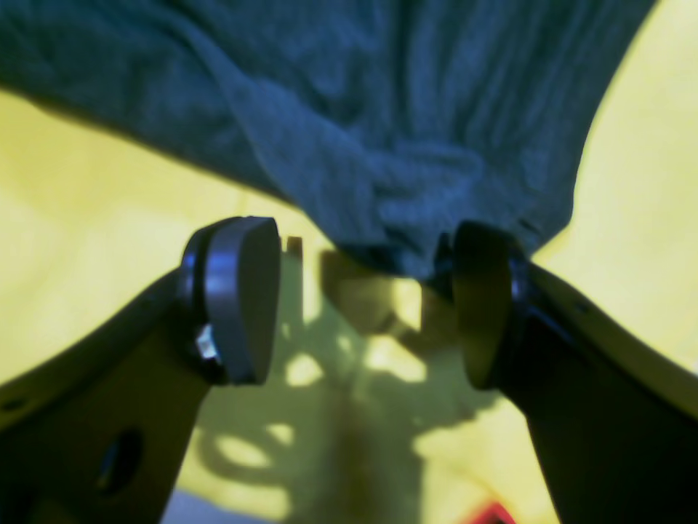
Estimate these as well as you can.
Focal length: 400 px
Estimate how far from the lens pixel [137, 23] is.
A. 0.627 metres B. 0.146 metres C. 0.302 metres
B
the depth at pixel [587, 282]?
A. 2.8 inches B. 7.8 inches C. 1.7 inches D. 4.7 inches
B
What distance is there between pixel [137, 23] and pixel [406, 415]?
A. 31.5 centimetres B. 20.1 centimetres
B
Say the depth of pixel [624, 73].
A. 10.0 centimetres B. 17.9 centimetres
B
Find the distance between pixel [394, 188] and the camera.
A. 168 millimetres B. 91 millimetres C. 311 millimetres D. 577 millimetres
A
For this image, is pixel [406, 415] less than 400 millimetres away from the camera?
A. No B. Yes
B
